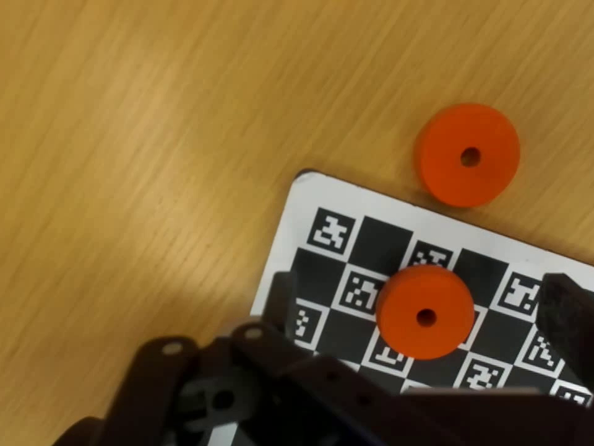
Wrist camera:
[request] Need to know if point (x=514, y=91) is further from the camera than point (x=46, y=280). Answer yes or no.
[reply] No.
[request] What distance is there between point (x=315, y=171) and point (x=135, y=140), in centimeters?
[reply] 6.8
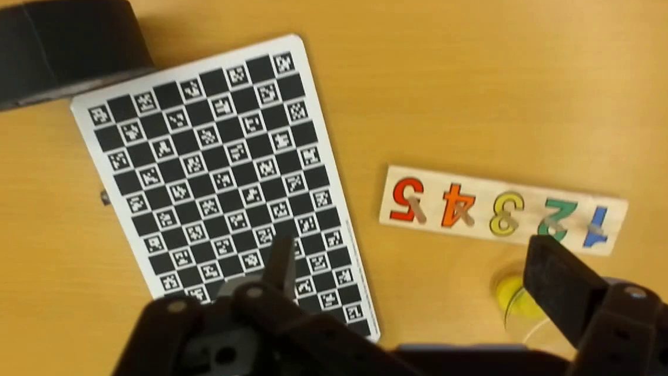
[request] What distance is there between point (x=650, y=58) and point (x=278, y=119), in centimeters?
[reply] 30.8
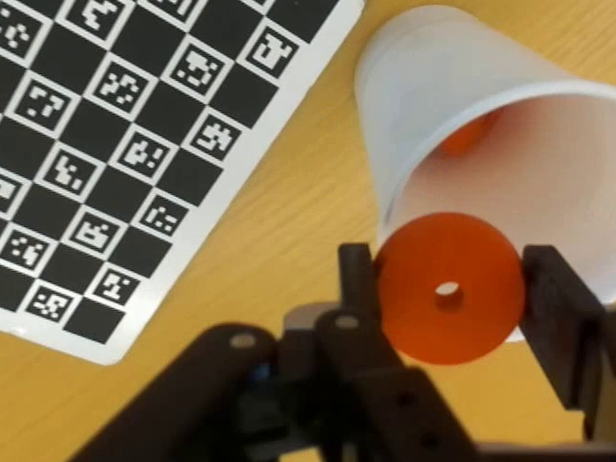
[request] What distance is there between point (x=433, y=32) and point (x=365, y=28), in centimeters?
[reply] 3.8
